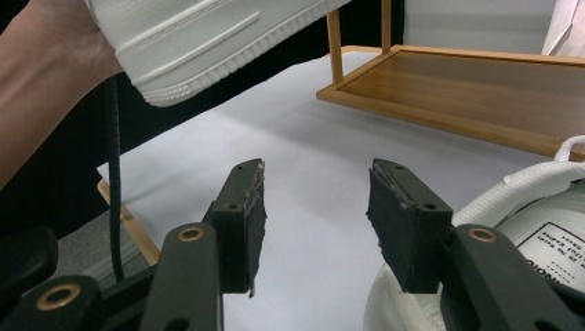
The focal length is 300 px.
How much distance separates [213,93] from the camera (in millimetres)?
1177

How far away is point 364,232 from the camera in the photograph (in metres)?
0.249

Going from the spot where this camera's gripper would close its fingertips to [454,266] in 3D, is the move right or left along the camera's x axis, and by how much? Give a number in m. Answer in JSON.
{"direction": "right", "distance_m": 0.029}

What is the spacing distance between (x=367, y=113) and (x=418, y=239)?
1.117 ft

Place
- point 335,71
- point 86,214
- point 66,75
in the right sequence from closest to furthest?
point 66,75, point 335,71, point 86,214

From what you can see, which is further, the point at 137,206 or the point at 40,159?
the point at 40,159

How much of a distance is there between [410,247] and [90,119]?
115.9 cm

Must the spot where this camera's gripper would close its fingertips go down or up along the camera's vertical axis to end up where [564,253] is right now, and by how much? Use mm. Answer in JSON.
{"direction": "down", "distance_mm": 30}

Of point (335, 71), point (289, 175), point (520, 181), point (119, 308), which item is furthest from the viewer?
point (335, 71)

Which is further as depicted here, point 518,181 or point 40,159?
point 40,159

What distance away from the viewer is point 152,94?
0.540ft

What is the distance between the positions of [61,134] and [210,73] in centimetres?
106.0

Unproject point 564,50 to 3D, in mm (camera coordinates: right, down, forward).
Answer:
(1516, -643, 1650)

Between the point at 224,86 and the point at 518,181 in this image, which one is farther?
the point at 224,86

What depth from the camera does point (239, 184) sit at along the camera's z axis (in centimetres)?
8.9

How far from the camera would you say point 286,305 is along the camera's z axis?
0.213 metres

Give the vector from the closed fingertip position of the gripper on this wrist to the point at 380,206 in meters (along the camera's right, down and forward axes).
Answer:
(0.019, 0.004, -0.017)

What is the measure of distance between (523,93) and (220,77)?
37.4 cm

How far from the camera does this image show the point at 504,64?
425mm

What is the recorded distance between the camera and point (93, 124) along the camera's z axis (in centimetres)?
99.9

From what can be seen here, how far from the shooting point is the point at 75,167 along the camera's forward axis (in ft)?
3.338

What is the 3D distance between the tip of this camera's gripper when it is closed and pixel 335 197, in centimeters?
17.9

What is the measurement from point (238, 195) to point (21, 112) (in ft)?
0.690

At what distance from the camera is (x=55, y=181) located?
0.998 m

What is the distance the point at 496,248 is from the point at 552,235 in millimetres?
110

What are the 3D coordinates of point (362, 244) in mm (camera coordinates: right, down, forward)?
(57, 63, 240)

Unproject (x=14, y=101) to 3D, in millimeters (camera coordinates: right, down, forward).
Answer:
(-184, -43, 197)
